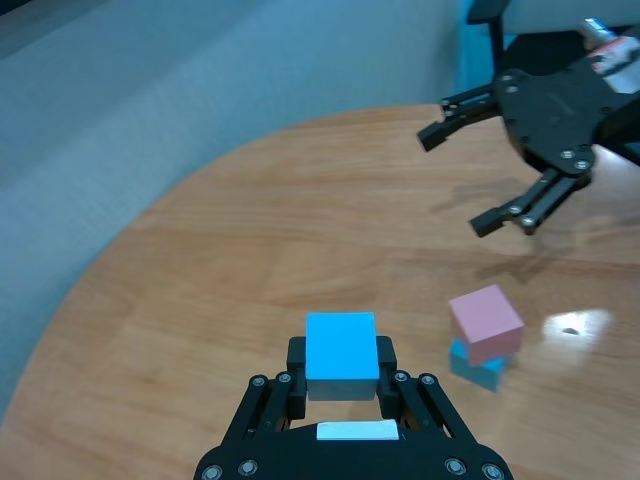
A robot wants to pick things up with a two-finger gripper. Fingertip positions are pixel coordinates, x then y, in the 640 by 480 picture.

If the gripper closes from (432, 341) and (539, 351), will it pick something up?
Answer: Yes

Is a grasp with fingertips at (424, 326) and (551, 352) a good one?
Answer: Yes

